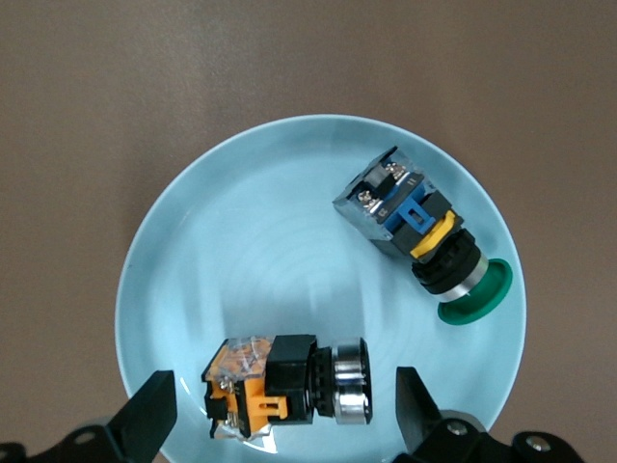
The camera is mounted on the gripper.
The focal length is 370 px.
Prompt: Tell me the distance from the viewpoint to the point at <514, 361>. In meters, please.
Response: 0.175 metres

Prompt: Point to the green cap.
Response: <484, 298>

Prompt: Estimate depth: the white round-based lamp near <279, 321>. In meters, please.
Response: Not in the image

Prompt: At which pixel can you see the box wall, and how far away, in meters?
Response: No box wall in view

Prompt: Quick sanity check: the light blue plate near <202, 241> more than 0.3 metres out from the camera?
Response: No

